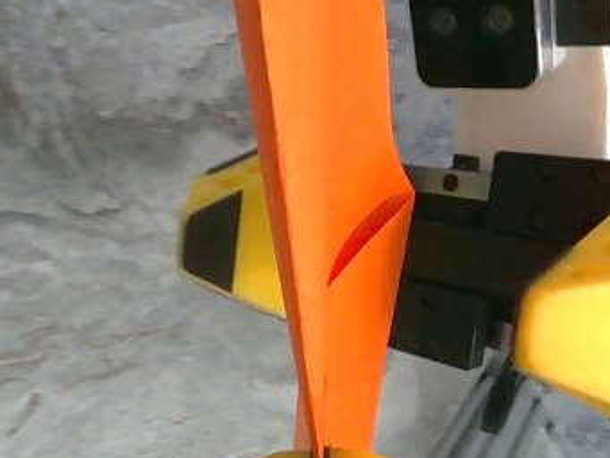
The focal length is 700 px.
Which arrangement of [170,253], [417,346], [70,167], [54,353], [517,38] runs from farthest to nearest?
[170,253] > [70,167] > [54,353] > [417,346] > [517,38]

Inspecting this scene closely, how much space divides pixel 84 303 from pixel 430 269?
0.695 ft

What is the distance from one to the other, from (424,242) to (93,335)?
0.683 feet

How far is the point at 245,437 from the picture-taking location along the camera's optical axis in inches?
16.36

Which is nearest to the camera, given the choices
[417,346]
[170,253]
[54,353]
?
[417,346]

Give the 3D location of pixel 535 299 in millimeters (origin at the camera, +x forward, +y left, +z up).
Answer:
(125, -41, -13)

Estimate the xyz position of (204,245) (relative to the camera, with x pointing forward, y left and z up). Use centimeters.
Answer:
(18.7, 2.7, -0.4)

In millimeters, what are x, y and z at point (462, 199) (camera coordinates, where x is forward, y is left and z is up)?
(227, -51, 10)

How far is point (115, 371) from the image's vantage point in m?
0.365

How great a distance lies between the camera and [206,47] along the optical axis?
537mm

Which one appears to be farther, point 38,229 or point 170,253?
point 170,253

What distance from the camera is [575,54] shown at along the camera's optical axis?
0.680ft

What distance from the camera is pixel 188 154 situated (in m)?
0.474

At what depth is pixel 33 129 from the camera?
0.383 meters

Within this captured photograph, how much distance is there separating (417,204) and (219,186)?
0.071m

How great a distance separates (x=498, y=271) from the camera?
21.1 cm

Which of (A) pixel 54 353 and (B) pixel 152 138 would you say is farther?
(B) pixel 152 138

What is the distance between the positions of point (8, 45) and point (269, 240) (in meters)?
0.270

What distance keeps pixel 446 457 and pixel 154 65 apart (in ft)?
1.248

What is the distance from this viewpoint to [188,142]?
1.570 feet

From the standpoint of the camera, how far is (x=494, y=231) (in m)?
0.213

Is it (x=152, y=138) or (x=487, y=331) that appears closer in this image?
(x=487, y=331)
